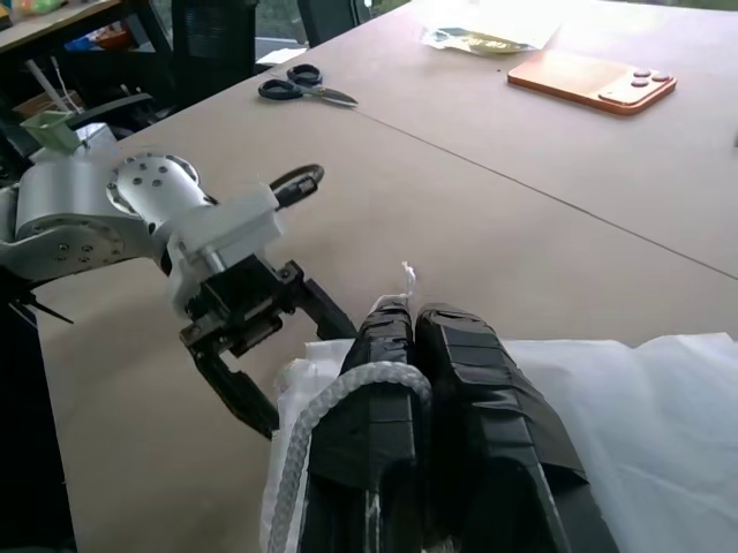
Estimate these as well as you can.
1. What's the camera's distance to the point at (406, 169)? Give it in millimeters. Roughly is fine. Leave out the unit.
442
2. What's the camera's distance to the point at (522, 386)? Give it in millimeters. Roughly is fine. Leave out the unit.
64
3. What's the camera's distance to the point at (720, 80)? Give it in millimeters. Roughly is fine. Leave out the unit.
425
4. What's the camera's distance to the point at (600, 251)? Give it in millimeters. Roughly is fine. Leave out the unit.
305
